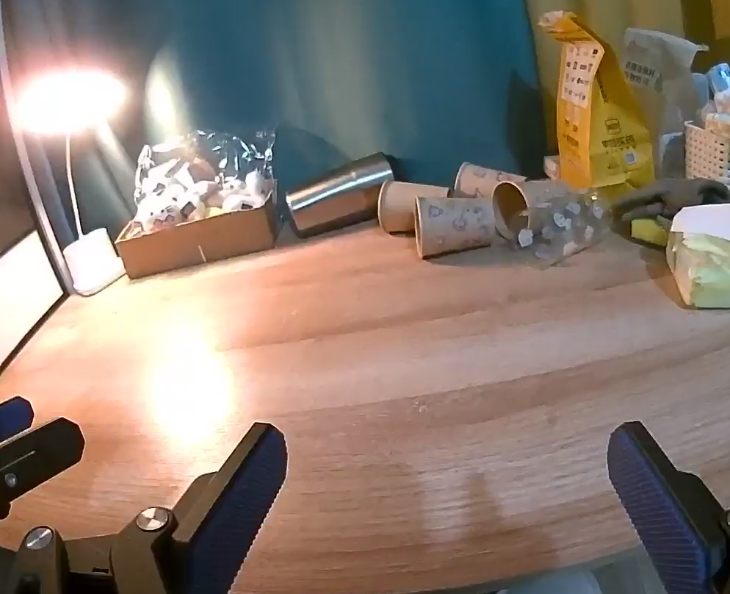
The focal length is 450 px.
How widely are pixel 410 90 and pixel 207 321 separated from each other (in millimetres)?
433

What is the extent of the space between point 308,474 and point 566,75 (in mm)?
563

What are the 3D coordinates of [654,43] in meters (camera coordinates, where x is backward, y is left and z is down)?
(-0.432, -0.359, -0.338)

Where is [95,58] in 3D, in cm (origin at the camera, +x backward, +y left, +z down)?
(-56.2, 45.3, -37.3)

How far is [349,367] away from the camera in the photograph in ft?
1.195

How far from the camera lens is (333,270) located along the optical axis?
526 millimetres

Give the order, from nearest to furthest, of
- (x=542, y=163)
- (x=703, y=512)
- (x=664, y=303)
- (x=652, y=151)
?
(x=703, y=512) < (x=664, y=303) < (x=652, y=151) < (x=542, y=163)

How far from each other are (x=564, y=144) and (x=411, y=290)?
1.045ft

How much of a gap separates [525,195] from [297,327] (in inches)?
10.70

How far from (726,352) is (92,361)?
62.7 centimetres

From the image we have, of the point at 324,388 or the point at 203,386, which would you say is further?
the point at 203,386

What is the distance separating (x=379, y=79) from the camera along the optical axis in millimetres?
621

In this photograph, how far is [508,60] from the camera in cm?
60.2

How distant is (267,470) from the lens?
104mm

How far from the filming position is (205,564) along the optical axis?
7.1 cm

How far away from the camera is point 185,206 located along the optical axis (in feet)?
1.992

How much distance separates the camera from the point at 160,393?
38.5cm

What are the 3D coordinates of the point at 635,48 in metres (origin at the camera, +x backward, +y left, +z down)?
(-0.464, -0.349, -0.344)

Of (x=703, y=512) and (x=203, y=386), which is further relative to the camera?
(x=203, y=386)

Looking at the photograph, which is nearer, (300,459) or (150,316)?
(300,459)

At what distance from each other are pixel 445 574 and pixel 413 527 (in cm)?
3.5

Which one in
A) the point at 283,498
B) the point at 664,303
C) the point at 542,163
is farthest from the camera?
the point at 542,163

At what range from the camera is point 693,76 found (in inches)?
15.68
